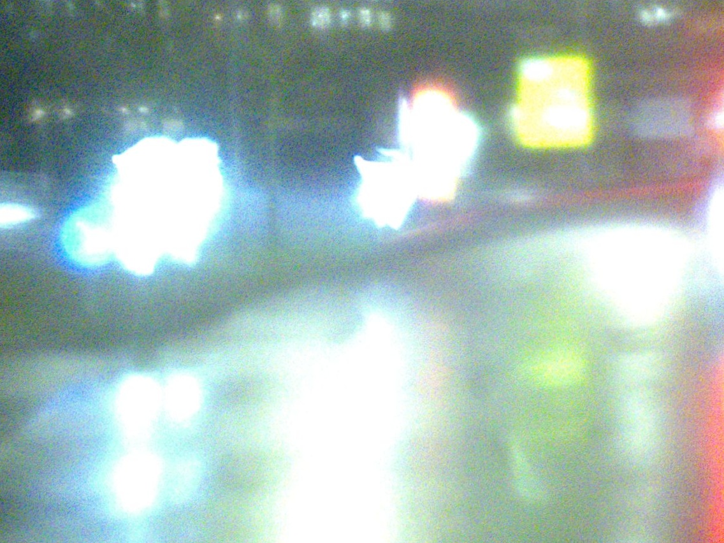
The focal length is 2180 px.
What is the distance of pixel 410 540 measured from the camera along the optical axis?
33.2 ft

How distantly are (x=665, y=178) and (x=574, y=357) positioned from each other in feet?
23.0

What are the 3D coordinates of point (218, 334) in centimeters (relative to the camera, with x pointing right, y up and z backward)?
(-162, -72, -2482)

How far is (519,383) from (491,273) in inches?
157

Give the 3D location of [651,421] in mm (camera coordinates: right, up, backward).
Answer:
(10105, -5199, -76169)

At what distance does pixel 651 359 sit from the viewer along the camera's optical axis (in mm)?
76520

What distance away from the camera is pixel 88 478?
81.6 feet

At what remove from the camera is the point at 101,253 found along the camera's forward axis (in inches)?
982

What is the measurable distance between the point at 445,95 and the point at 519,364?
500 inches

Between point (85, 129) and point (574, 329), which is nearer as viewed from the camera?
point (85, 129)

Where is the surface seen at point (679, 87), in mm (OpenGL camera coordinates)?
(11042, 6346, -75953)

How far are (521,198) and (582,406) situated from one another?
24.8ft

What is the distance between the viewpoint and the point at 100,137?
24.9 m

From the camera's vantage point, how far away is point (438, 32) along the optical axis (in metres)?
76.8

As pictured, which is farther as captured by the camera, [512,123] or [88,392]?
[512,123]

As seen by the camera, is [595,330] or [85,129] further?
[595,330]

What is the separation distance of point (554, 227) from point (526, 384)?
5582 mm

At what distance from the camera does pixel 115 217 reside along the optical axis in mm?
24934

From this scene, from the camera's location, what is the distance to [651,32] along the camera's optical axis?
75.8 m

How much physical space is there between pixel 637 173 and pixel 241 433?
2482 inches

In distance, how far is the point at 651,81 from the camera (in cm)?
7593
